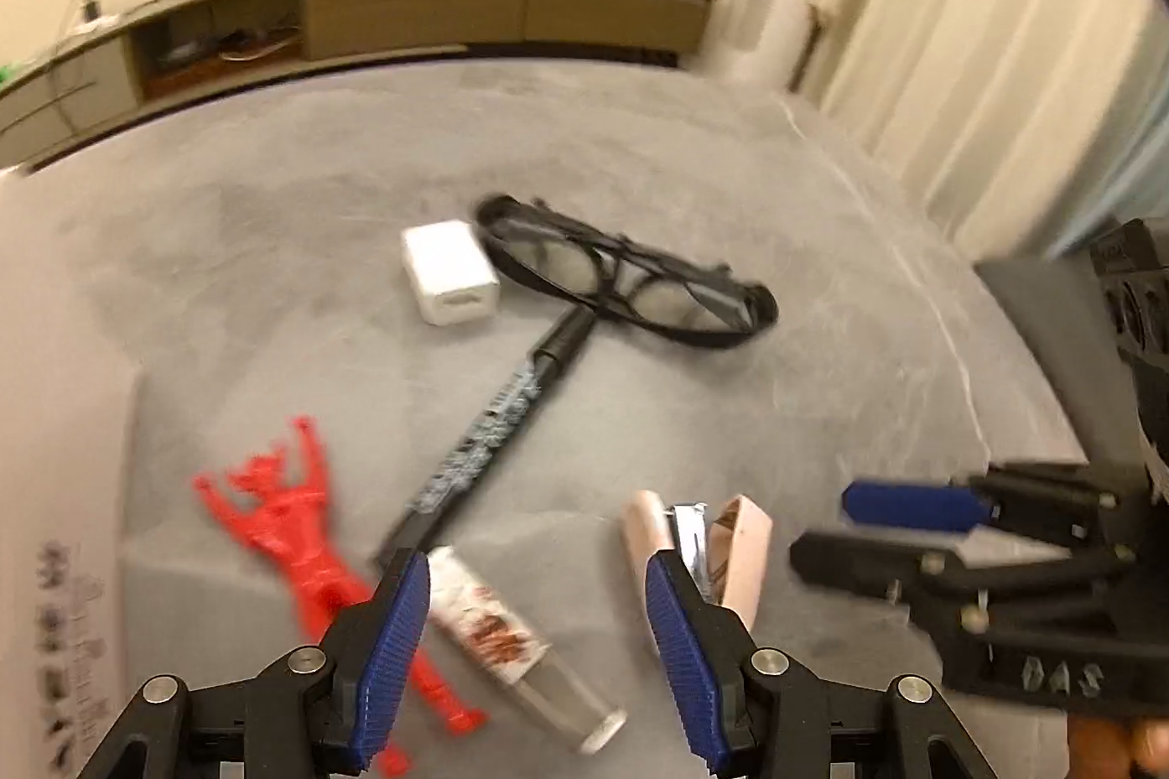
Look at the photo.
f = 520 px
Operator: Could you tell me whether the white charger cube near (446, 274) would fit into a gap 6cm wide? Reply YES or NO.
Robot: YES
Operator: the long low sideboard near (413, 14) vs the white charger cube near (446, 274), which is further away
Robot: That would be the long low sideboard.
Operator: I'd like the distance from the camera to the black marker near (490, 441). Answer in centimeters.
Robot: Around 18.7cm.
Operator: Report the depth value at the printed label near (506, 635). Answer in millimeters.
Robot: About 152mm.
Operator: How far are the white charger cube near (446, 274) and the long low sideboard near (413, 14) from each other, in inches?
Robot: Approximately 50.4in.
